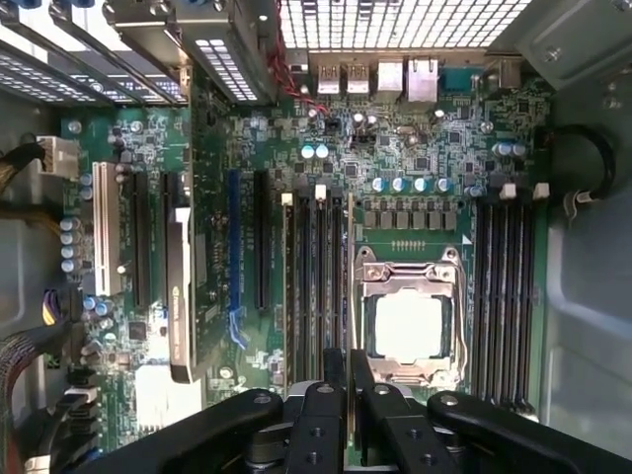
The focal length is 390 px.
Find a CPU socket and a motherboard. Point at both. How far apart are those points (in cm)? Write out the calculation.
CPU socket: at (409, 328), depth ≈ 25.1 cm
Motherboard: at (240, 242), depth ≈ 25.8 cm
Offset across the image ≈ 12.3 cm
Depth offset = 25.8 - 25.1 = 0.7 cm
Total distance = √(offset across the image² + depth offset²) = √(12.3² + 0.7²) = 12.3 cm
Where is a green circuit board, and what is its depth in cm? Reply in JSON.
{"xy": [242, 348], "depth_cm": 26.2}
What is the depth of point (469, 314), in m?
0.256
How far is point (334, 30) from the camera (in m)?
0.189
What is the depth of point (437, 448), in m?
0.077
